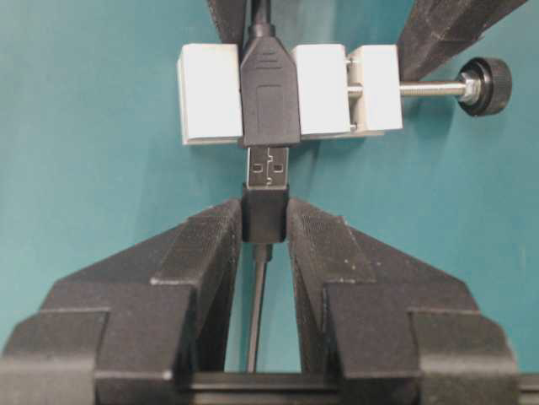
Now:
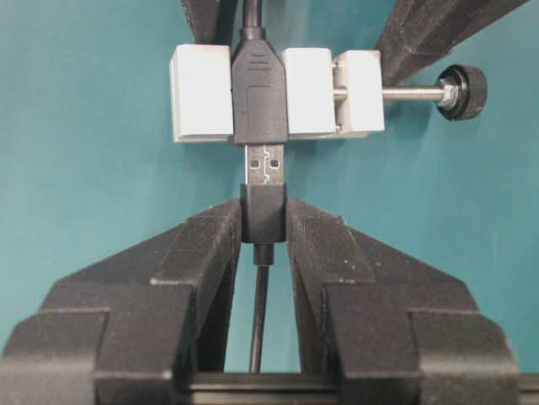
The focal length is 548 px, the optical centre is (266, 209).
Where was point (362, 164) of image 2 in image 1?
[379, 166]
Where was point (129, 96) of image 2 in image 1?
[136, 97]
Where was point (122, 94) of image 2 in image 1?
[129, 95]
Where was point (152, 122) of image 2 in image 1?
[160, 124]
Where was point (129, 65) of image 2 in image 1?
[136, 65]
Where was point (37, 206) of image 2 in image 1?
[43, 210]
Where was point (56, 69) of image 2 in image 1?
[63, 70]
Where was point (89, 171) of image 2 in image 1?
[96, 174]
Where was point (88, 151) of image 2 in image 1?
[95, 154]
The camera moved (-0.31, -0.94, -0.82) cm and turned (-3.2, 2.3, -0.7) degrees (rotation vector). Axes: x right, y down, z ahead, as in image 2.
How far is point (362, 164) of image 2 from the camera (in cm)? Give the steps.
Same point in image 1: (379, 166)
Lens distortion: small
Without the rotation = (379, 166) rotated by (3.2, -2.3, 0.7) degrees = (358, 137)
Disparity in y = 137 - 164 = -27 px
Pixels from centre = 137 - 209 = -72 px
Depth = (focal length · move down - pixels from centre · move ahead) / disparity = (548 · (-0.94) - (-72) · (-0.82)) / (-27) = (-515.12 - 59.04) / (-27) = -574.16 / (-27) = 21.3 cm
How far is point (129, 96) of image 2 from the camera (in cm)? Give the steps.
Same point in image 1: (136, 97)
Lens distortion: small
Without the rotation = (136, 97) rotated by (3.2, -2.3, 0.7) degrees = (112, 62)
Disparity in y = 62 - 96 = -34 px
Pixels from centre = 62 - 209 = -147 px
Depth = (focal length · move down - pixels from centre · move ahead) / disparity = (548 · (-0.94) - (-147) · (-0.82)) / (-34) = (-515.12 - 120.54) / (-34) = -635.66 / (-34) = 18.7 cm
